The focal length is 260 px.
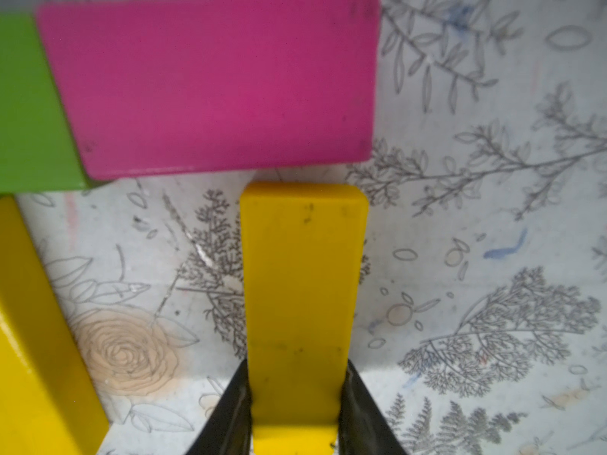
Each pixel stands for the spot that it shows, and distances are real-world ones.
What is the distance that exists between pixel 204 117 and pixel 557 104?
9.0cm

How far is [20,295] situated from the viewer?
6.7 cm

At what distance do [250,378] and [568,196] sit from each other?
110 mm

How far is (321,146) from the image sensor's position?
0.055 metres

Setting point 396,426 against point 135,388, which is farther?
point 396,426

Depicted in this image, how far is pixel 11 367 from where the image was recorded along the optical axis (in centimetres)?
6.9

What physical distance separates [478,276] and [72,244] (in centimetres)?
12.8

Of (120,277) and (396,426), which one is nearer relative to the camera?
(120,277)

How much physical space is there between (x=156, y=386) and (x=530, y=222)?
0.459 ft

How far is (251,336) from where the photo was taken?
0.071 m

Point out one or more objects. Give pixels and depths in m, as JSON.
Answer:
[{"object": "yellow stem block", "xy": [1, 323], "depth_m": 0.064}, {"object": "pink block", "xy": [210, 87], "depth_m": 0.049}, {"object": "worktop", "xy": [486, 220], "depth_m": 0.081}, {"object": "yellow leg block", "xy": [301, 275], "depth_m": 0.065}]

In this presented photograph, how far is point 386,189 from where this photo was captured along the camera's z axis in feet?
0.244

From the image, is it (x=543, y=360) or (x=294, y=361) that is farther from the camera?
(x=543, y=360)

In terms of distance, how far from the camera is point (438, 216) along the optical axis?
3.11 inches

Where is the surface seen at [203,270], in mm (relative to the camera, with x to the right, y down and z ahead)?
(-31, 13, 79)

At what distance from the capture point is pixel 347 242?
2.44 inches

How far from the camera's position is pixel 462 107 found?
0.224 feet

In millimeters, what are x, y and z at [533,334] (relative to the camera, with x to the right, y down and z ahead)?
(89, 38, 101)
